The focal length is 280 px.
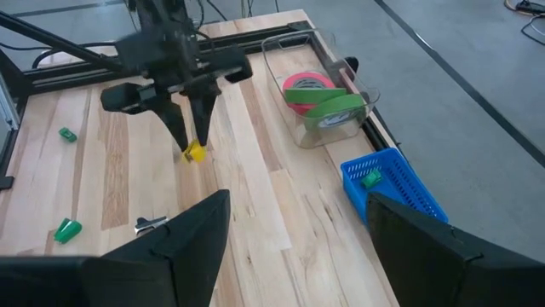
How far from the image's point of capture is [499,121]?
1760mm

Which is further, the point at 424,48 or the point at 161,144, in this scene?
the point at 424,48

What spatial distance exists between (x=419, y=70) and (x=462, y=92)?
33.2cm

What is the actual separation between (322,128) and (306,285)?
0.275 metres

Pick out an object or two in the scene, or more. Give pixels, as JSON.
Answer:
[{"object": "clear bin", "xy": [317, 96]}]

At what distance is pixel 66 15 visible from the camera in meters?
2.475

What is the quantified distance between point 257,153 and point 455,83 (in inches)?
78.76

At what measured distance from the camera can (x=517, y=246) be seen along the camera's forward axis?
130.6cm

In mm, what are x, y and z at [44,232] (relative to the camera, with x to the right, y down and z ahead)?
(-394, 134, 474)

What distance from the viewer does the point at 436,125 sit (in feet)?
5.721

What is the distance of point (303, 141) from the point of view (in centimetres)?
56.5

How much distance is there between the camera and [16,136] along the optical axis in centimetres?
59.6

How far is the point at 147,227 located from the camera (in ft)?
1.508

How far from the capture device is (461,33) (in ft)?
7.605

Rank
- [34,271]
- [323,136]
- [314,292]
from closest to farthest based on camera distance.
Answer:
1. [34,271]
2. [314,292]
3. [323,136]

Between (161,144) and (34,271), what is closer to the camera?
(34,271)

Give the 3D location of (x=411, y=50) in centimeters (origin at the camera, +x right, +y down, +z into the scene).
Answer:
(110.5, -82.7, 219.2)

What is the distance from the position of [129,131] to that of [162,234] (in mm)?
607
